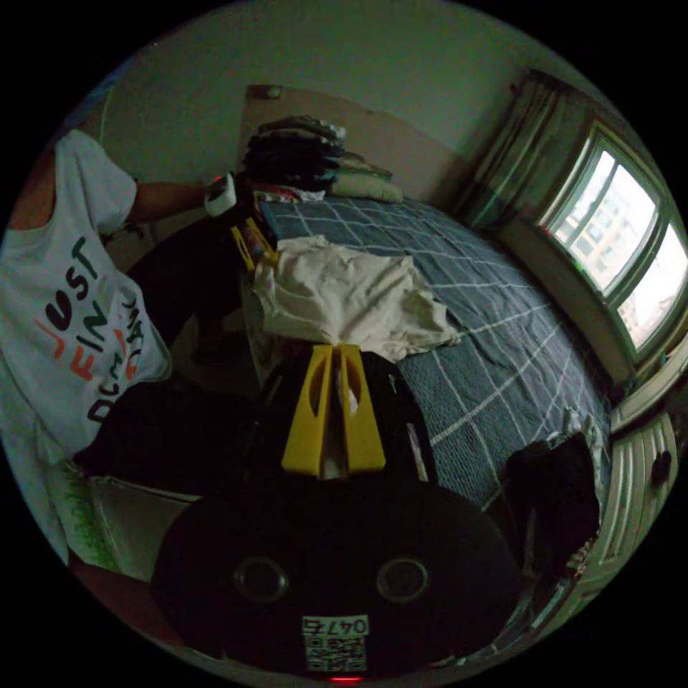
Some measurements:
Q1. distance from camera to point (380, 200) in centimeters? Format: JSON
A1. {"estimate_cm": 106.6}

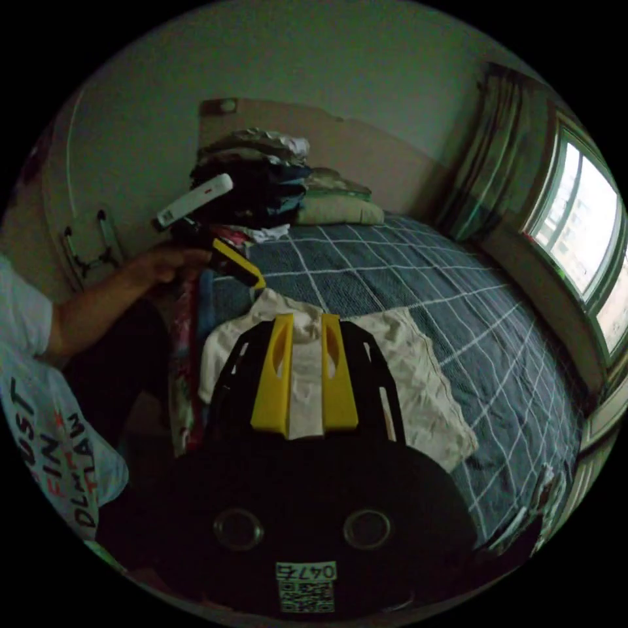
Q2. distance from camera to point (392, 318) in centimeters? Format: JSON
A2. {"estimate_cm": 49.7}

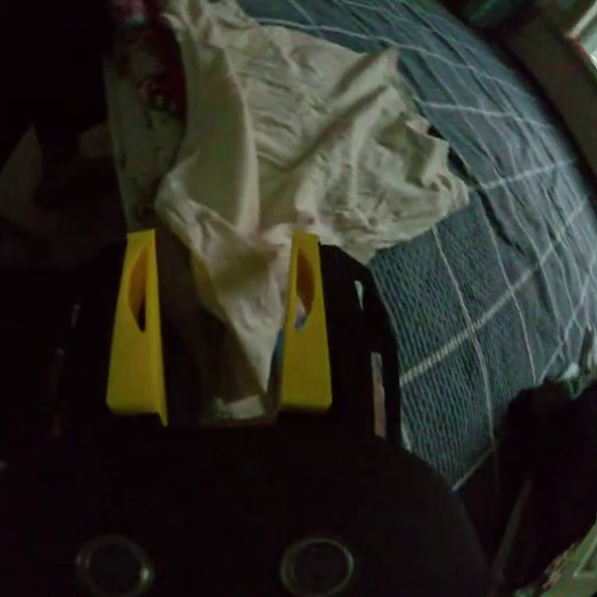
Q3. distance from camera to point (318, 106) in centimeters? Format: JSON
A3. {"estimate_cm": 35.5}

